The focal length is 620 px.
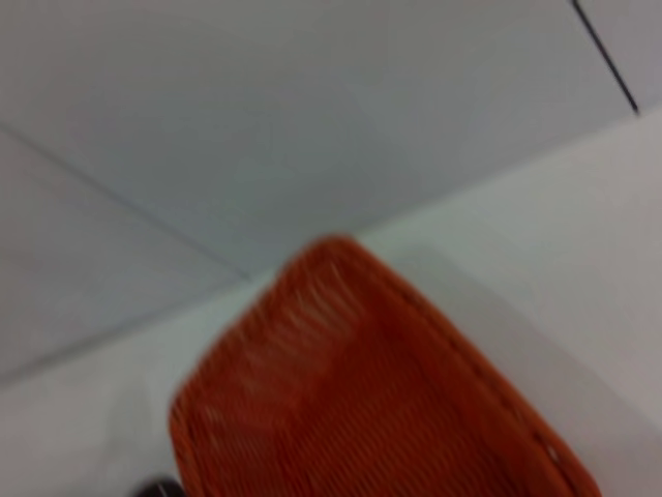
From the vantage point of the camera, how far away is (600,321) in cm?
40.1

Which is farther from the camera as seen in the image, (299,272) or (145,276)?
(145,276)

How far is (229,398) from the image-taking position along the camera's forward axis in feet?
1.574

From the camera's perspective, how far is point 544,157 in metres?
0.481

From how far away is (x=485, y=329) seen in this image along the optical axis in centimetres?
44.5

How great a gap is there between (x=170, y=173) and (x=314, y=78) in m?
0.147

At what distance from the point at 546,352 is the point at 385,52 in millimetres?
223

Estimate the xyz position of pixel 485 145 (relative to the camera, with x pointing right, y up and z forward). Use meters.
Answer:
(0.112, 0.079, 0.478)

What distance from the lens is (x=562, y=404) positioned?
1.281 feet

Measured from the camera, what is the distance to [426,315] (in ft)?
1.272

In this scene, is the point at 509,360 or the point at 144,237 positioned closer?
the point at 509,360

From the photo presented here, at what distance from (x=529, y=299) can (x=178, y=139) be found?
0.914ft

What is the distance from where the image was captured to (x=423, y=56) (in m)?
0.414

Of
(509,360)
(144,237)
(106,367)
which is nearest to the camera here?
(509,360)

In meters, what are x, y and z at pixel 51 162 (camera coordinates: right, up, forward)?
(-0.216, 0.066, 0.477)

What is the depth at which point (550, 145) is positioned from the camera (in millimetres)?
476

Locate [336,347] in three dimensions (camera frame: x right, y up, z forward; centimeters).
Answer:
(-0.1, -7.9, 50.6)

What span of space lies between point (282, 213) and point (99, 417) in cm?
30.6

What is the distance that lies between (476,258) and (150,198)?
267mm

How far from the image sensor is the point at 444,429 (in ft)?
1.405

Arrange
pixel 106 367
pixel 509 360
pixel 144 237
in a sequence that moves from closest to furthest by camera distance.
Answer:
pixel 509 360
pixel 144 237
pixel 106 367

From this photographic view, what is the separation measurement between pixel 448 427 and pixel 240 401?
0.530 feet

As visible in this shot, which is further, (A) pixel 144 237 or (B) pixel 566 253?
(A) pixel 144 237
